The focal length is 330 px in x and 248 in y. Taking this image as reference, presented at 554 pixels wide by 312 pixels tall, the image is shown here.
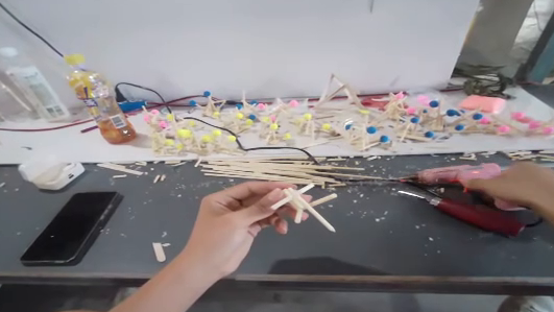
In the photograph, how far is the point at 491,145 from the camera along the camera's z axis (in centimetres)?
59.1

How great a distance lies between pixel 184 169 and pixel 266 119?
0.229 metres

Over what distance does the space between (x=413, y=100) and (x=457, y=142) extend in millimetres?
198

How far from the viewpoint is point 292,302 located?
1013 millimetres

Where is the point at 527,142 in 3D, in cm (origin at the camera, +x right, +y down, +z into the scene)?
(42.4, -2.8, 59.0)

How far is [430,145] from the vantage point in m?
0.604

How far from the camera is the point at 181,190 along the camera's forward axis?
1.757 ft

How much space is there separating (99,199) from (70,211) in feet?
0.152

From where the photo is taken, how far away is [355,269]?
0.375 meters

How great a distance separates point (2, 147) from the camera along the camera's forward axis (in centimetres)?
74.1

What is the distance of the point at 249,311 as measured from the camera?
995mm

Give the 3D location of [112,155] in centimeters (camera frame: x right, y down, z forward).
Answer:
(-33.3, 0.0, 65.5)

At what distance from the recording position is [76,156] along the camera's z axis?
2.104 feet

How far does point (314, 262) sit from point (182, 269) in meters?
0.173

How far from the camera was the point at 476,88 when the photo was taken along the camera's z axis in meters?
0.767

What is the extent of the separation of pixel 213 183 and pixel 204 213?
0.245m

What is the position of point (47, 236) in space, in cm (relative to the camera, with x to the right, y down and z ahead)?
(-32.7, 15.2, 44.6)
